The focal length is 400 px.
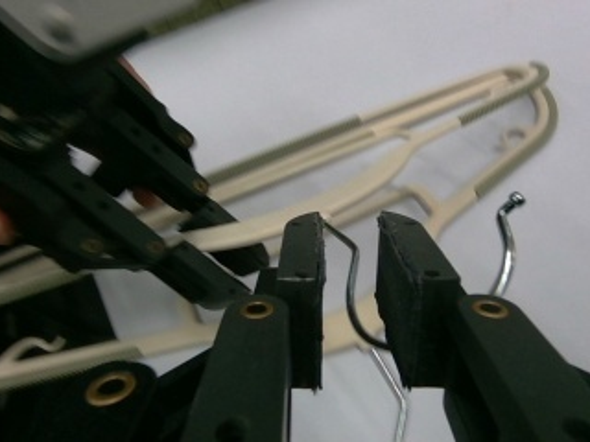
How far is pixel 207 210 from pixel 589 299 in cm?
18.6

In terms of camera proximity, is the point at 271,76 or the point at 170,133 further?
the point at 271,76

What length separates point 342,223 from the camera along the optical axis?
230 mm

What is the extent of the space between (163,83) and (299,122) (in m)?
0.13

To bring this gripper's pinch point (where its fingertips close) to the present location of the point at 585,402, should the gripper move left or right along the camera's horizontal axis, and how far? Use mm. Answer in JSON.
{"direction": "right", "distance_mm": 22}

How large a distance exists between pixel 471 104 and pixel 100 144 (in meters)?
0.24

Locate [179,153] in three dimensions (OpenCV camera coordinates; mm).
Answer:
(-50, -30, 179)

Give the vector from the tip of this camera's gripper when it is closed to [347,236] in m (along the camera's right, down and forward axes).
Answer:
(0.015, 0.002, 0.113)

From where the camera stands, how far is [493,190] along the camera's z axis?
231mm

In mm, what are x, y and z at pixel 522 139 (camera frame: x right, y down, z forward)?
(147, -53, 250)

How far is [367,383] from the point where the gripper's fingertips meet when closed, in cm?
9.5

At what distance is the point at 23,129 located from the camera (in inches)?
5.26

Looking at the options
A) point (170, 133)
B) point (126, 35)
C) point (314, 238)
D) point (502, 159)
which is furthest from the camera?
point (502, 159)

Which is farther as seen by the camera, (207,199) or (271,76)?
(271,76)

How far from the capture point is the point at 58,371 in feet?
0.64

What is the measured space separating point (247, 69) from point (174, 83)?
62 millimetres

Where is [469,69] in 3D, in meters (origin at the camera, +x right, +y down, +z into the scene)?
(0.136, -0.118, 0.304)

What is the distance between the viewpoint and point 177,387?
0.07m

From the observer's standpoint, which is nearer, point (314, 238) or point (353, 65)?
point (314, 238)

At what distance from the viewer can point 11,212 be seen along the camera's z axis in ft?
0.43

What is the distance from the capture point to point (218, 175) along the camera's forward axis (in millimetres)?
264

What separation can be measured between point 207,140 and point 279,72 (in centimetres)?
9.1

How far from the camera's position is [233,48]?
0.36m

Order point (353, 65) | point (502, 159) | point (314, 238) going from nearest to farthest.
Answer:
1. point (314, 238)
2. point (502, 159)
3. point (353, 65)

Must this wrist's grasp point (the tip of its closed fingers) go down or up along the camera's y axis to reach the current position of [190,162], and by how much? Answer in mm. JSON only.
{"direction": "up", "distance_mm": 33}

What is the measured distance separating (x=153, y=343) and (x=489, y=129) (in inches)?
9.50

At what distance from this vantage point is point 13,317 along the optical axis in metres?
0.21
